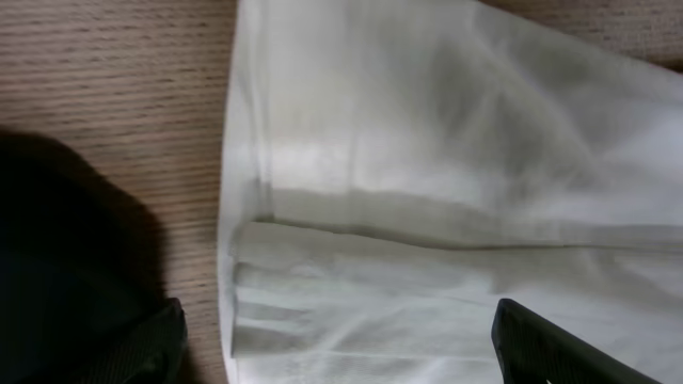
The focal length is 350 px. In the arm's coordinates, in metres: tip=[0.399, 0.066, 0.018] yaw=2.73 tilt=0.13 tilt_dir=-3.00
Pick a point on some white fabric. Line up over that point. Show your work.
White fabric: pixel (440, 128)
Going straight down, the gripper lands at: (334, 273)
Error right in the picture ≈ 0.034 m
Error up in the picture ≈ 0.045 m
Picture right, in the arm's axes = (cos(yaw), sin(yaw)) = (cos(2.73), sin(2.73)) = (-0.916, 0.400)
Picture up, in the arm's axes = (-sin(yaw), cos(yaw)) = (-0.400, -0.916)
Move = error right · picture right + error up · picture up = 0.034 · (-0.916, 0.400) + 0.045 · (-0.400, -0.916) = (-0.049, -0.028) m
Goal = tip + move = (0.399, 0.066) + (-0.049, -0.028) = (0.350, 0.038) m
Distance to move = √((-0.049)² + (-0.028)²) = 0.056 m
Lined up to begin with (within 0.02 m)? 0.056 ≥ 0.02, so no
